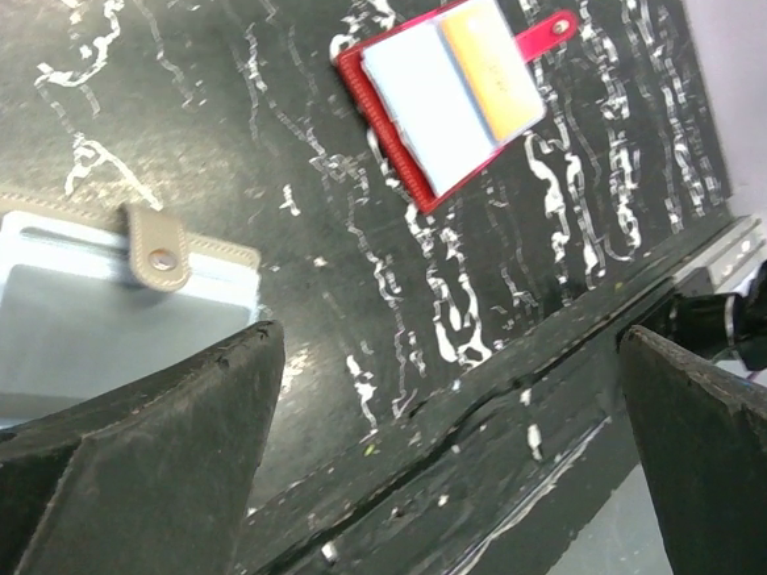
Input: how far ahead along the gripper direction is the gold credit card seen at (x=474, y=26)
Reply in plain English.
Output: 28.5 centimeters ahead.
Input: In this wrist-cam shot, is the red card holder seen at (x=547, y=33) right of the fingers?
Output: yep
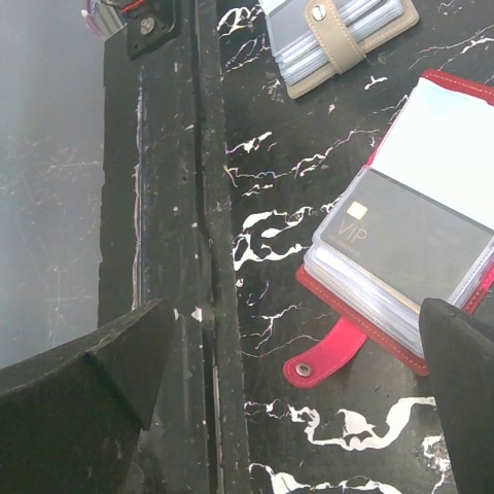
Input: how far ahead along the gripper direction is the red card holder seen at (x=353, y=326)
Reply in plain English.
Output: 5.7 centimeters ahead.
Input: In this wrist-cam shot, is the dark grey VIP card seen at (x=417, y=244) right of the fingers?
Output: yep
